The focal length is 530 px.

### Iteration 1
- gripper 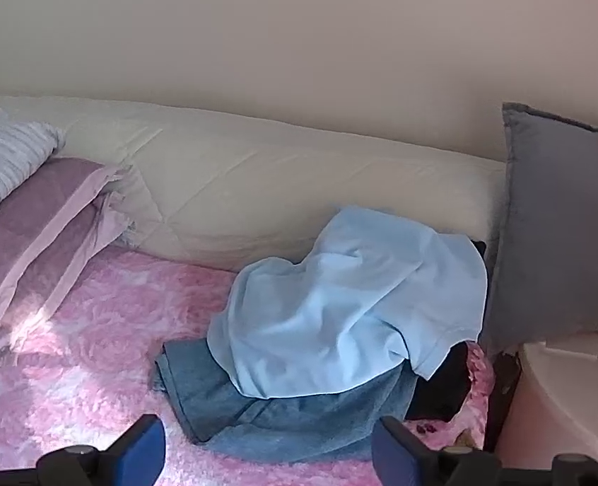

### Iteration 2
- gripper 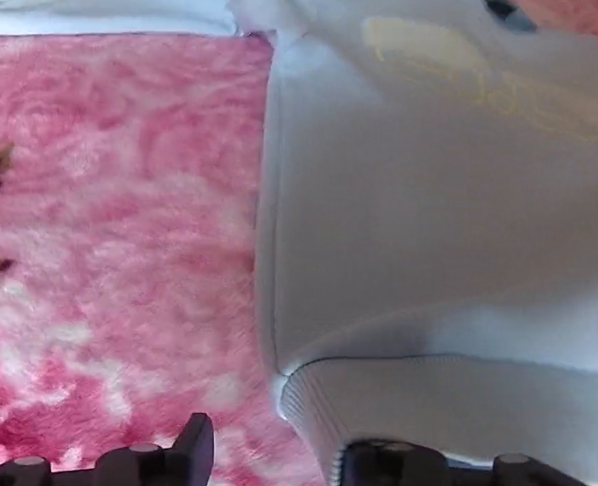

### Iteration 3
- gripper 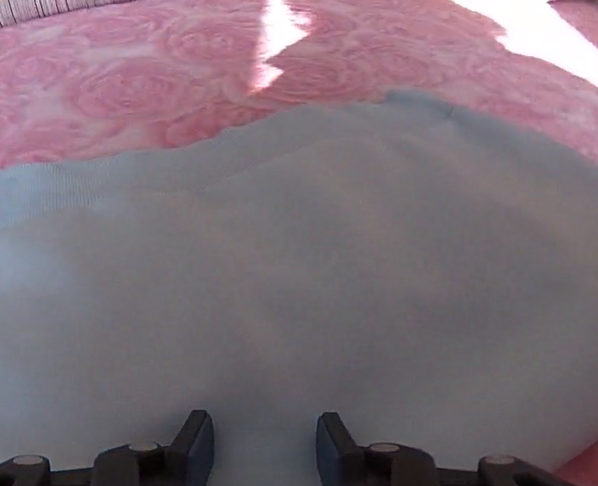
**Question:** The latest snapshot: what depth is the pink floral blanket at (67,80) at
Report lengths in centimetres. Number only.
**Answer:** 43.4

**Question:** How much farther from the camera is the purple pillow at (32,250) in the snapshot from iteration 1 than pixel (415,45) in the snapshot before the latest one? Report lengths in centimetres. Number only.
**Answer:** 42.7

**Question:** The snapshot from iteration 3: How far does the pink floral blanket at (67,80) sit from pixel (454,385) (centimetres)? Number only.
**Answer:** 42.5

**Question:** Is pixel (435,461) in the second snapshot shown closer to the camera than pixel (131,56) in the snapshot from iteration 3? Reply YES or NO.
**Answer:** YES

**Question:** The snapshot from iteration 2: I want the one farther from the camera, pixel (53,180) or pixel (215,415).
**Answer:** pixel (53,180)

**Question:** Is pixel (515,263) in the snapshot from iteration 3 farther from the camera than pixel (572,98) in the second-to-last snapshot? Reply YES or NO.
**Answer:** NO

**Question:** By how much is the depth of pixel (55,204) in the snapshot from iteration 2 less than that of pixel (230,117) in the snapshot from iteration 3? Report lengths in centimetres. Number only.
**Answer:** 14.0

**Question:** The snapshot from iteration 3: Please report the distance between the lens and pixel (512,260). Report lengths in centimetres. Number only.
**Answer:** 20.2

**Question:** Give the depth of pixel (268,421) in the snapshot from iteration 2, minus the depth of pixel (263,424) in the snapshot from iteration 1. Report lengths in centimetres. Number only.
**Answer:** -49.1

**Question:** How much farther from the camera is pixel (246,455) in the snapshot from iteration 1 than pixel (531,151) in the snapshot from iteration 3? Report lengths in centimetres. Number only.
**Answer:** 36.6

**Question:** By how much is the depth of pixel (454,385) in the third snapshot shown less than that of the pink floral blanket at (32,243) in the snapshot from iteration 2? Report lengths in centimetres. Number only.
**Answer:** 5.6

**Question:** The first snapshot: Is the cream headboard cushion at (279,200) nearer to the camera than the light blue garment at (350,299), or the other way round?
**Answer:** light blue garment

